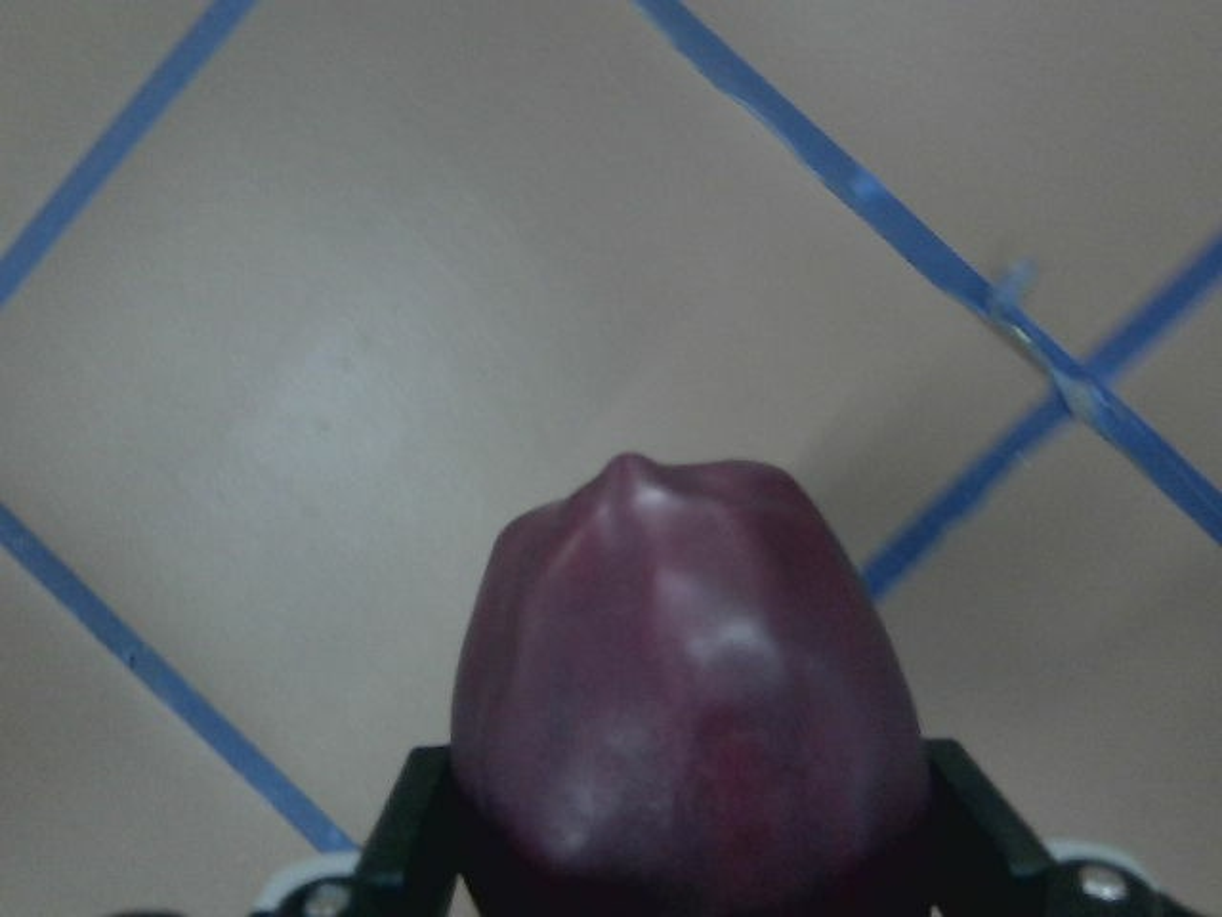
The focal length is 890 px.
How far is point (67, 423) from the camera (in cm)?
26.2
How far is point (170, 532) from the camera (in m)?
0.260
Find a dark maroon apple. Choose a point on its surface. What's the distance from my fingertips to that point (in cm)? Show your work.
Where the fingertips would meet: at (680, 778), depth ≈ 16.0 cm
Dark maroon apple: at (684, 736), depth ≈ 12.2 cm
Ahead = object depth - fingertip depth = 12.2 - 16.0 = -3.8 cm
Right of the fingertips ≈ -0.2 cm
Down from the fingertips ≈ -1.9 cm
Total distance = √(ahead² + right² + down²) = √((-3.8)² + (-0.2)² + (-1.9)²) = 4.3 cm
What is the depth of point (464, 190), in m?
0.246
